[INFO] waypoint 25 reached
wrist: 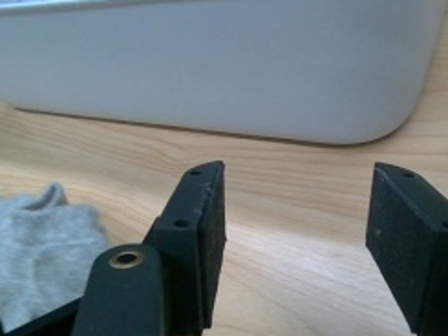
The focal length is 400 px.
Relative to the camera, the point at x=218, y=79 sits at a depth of seventeen centimetres.
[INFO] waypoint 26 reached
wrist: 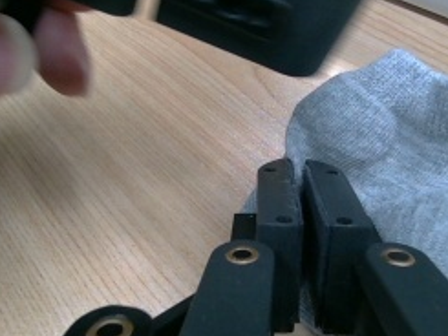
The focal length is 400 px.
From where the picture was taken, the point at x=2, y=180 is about fifteen centimetres away.
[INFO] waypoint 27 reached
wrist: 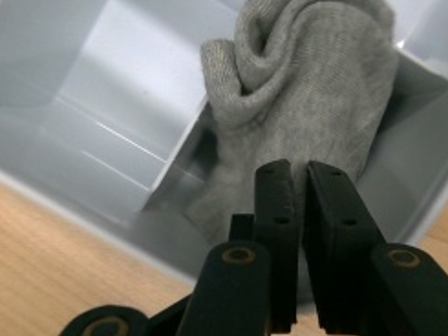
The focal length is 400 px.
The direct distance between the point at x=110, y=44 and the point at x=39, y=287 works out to eleven centimetres.
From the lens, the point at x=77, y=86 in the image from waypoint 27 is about seventeen centimetres away.
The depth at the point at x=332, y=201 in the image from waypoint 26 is eight centimetres.
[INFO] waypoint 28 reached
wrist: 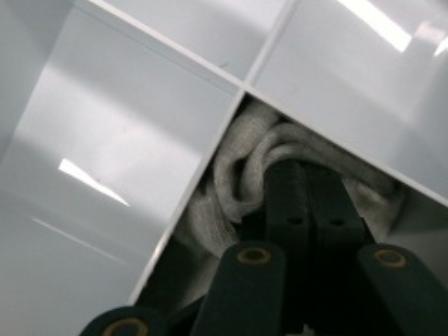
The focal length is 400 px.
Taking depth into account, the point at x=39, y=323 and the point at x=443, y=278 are ten centimetres apart.
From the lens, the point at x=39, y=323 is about ten centimetres away.
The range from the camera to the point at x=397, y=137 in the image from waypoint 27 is twelve centimetres.
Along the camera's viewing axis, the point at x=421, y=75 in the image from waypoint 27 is eleven centimetres out.
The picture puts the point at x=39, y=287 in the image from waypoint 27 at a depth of eighteen centimetres.
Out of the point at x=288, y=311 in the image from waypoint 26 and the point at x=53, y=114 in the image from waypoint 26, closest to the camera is the point at x=288, y=311 in the image from waypoint 26.
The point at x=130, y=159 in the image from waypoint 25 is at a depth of twenty-two centimetres.
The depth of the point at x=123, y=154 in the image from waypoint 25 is twenty-three centimetres.
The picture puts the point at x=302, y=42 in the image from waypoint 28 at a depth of thirteen centimetres.
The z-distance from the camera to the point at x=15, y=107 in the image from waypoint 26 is eighteen centimetres.
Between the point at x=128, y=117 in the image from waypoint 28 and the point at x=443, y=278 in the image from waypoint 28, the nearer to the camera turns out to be the point at x=443, y=278 in the image from waypoint 28.
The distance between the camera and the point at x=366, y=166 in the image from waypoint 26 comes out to ten centimetres.
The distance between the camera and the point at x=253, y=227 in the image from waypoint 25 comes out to sixteen centimetres.
